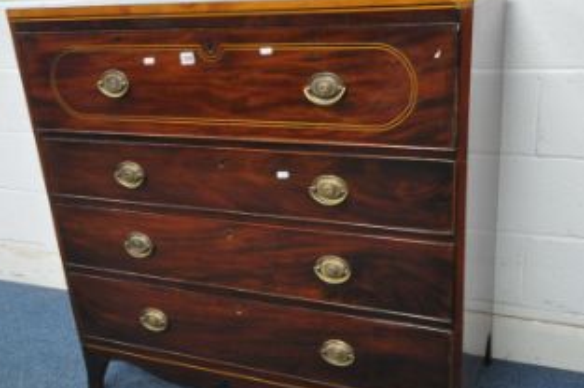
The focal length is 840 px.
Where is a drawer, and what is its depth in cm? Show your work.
Position in the image: (249, 81)
Endpoints: (25, 77), (454, 84)
Apparent size = √((454 - 25)² + (84 - 77)²) = 429 px
Real size ≈ 93.2 cm
Depth = focal length · real size / apparent size = 840 · 93.2 / 429 = 182.5 cm
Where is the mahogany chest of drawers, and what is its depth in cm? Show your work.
Position in the image: (280, 193)
Endpoints: (23, 81), (489, 286)
Apparent size = √((489 - 23)² + (286 - 81)²) = 509 px
Real size ≈ 117.4 cm
Depth = focal length · real size / apparent size = 840 · 117.4 / 509 = 193.7 cm
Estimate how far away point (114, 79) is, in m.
1.965
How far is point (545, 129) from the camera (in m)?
2.281
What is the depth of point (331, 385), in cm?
206.7
